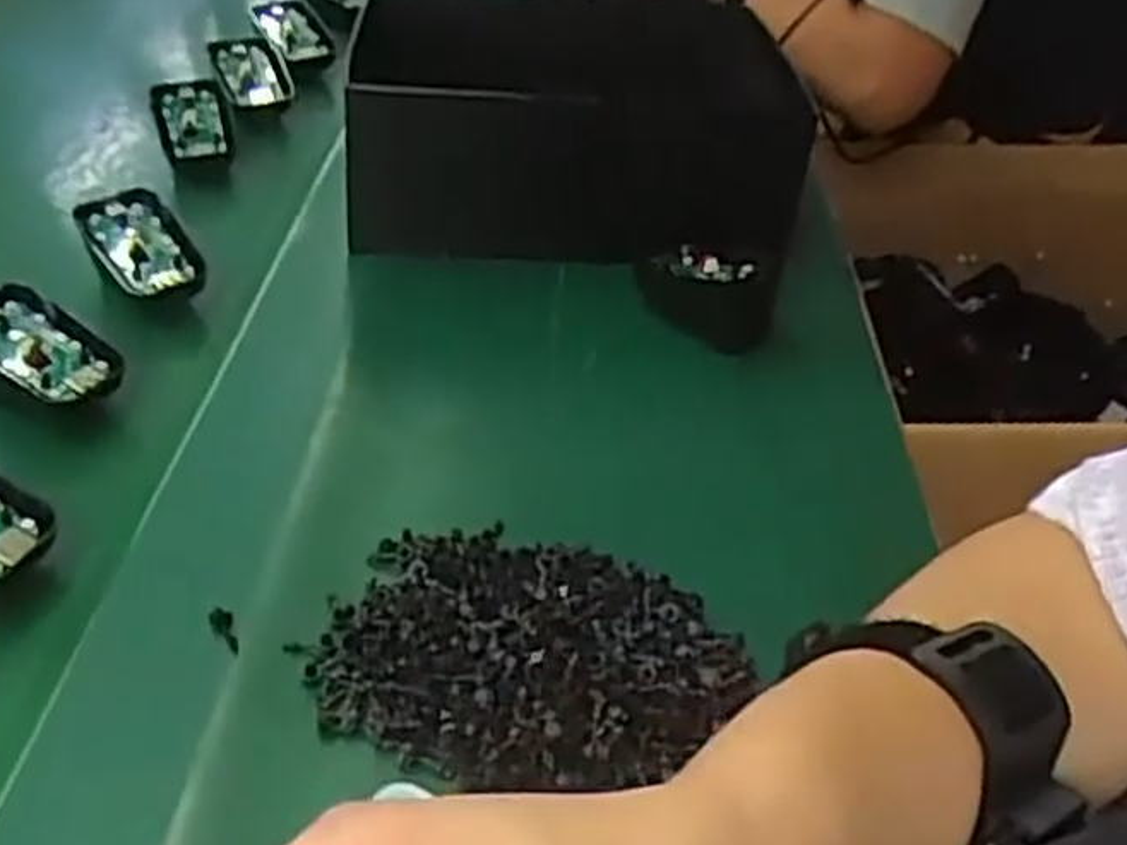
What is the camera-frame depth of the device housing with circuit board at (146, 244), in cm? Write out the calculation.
Edge pixels: (107, 196), (172, 295)
Actual size across the view ≈ 5.7 cm
Apparent size = √((172 − 107)² + (295 − 196)²) = 118 px
Focal length ≈ 1200 px
Depth = focal length × actual size / apparent size = 1200 × 5.7 / 118 = 58.0 cm
